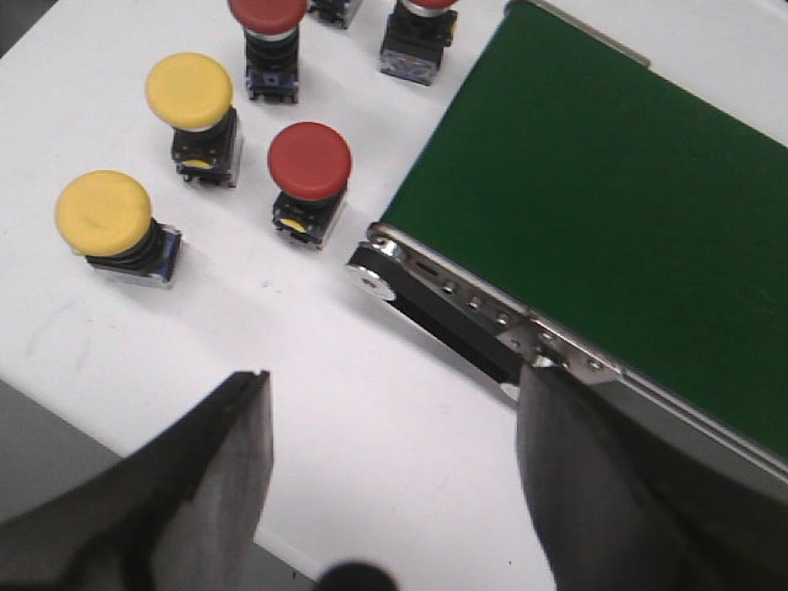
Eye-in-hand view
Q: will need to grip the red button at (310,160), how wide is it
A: ~3.7 centimetres
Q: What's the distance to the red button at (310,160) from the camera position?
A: ~27.2 centimetres
